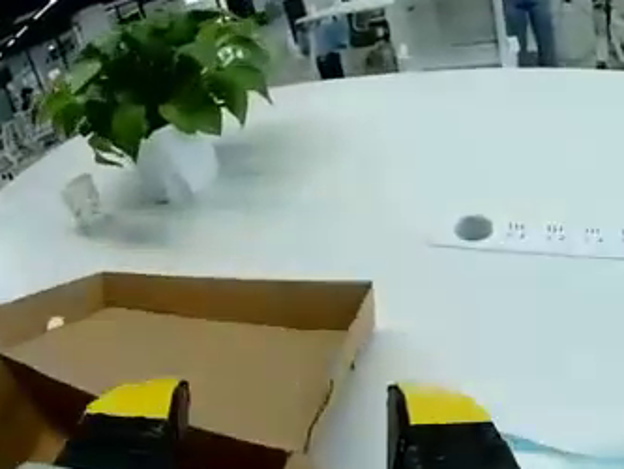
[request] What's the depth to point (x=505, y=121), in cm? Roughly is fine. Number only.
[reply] 56
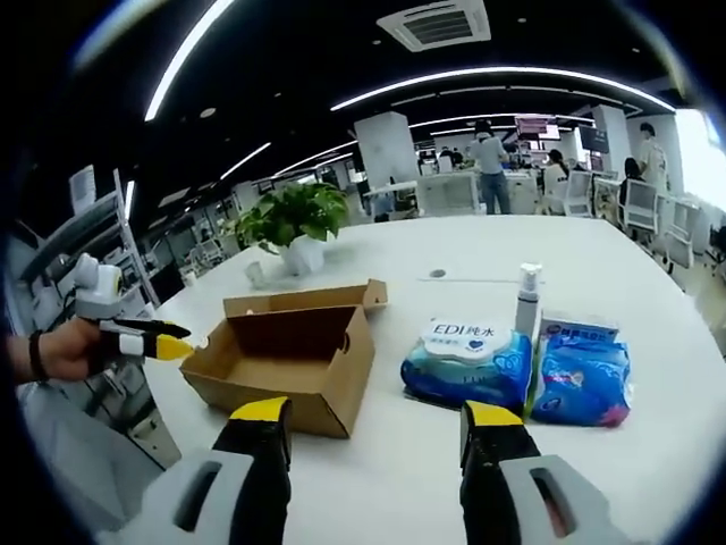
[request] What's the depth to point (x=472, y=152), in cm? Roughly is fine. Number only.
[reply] 230
